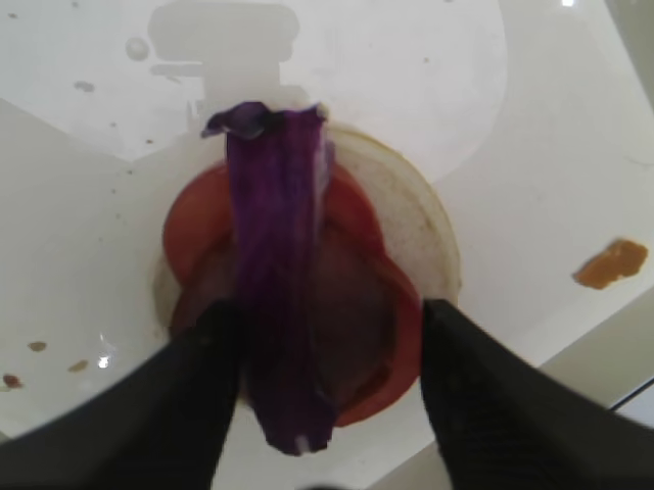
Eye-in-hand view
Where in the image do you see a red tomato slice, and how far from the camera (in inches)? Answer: (195,219), 5.0in
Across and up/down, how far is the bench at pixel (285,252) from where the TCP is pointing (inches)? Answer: can't see any bench
